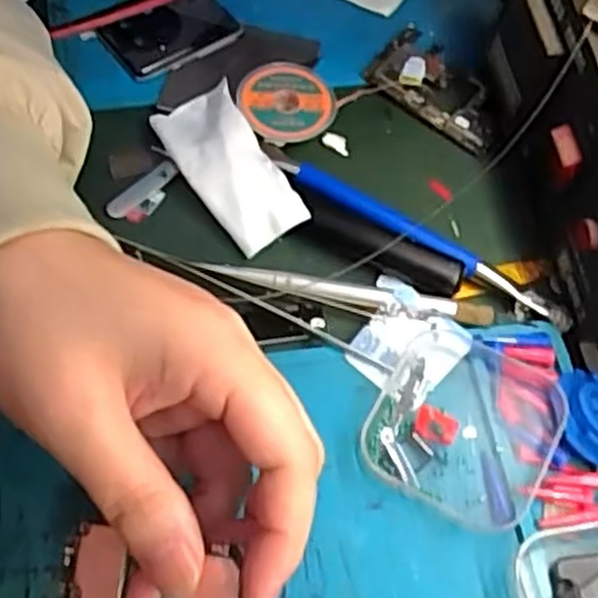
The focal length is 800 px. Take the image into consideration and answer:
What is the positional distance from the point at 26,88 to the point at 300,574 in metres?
0.197

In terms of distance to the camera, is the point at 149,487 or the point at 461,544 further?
the point at 461,544

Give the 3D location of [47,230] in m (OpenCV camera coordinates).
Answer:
(-0.075, -0.020, 0.234)

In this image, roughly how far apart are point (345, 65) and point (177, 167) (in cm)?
10.8

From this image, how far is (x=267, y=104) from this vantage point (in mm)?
366

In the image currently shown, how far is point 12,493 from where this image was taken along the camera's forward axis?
282 millimetres

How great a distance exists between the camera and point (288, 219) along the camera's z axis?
1.100 feet

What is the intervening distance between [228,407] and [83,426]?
0.133ft

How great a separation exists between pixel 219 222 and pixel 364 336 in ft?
0.261

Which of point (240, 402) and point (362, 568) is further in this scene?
point (362, 568)

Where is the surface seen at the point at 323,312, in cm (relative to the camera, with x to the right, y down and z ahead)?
(1.0, 0.5, 33.2)

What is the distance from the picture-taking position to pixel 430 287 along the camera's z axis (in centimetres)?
33.2

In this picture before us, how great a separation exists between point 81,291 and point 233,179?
0.417 ft

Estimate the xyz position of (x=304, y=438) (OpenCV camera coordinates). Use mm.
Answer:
(2, 41, 238)

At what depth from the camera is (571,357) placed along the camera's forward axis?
332 mm

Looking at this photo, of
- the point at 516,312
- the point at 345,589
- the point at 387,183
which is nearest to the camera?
the point at 345,589

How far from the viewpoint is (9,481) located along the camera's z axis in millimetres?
284

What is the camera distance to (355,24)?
414 millimetres

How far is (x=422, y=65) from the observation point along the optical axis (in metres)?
0.396

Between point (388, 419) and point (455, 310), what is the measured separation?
0.180 ft

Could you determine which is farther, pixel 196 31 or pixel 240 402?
pixel 196 31

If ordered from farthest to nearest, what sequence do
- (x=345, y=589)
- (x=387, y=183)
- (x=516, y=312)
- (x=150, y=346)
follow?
(x=387, y=183), (x=516, y=312), (x=345, y=589), (x=150, y=346)

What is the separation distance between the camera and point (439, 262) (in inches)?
13.13
